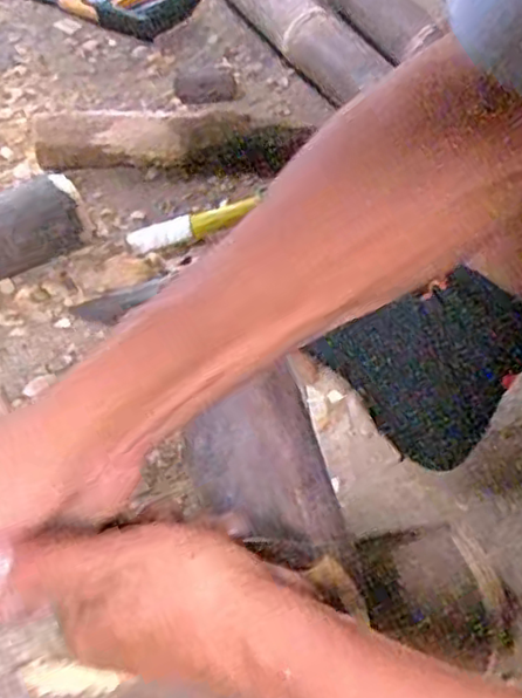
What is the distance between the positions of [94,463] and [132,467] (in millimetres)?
19

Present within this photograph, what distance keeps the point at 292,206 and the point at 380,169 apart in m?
0.044

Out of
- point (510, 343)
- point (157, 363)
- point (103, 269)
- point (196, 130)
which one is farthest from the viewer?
point (196, 130)

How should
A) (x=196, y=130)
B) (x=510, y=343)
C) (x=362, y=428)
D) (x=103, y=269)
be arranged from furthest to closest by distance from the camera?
(x=196, y=130), (x=103, y=269), (x=362, y=428), (x=510, y=343)

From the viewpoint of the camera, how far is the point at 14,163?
735mm

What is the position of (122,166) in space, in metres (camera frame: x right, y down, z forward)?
(-0.135, -0.178, 0.721)

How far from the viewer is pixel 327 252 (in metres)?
0.334

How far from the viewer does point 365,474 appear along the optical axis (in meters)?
0.565

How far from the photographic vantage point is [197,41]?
869 mm

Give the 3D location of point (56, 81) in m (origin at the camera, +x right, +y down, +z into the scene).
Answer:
(-0.228, -0.298, 0.816)

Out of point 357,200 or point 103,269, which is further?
point 103,269

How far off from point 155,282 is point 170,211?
0.108 metres

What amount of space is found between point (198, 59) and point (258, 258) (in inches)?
23.94

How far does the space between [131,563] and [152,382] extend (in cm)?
7.3

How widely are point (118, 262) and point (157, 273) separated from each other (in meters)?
0.036

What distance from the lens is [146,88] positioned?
2.719 ft

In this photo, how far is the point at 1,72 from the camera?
822 mm

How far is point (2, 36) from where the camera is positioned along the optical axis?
0.859m

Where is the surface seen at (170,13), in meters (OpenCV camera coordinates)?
(-0.110, -0.405, 0.874)

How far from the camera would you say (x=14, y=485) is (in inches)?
12.54

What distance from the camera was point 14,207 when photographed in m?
0.608

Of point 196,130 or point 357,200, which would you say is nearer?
point 357,200
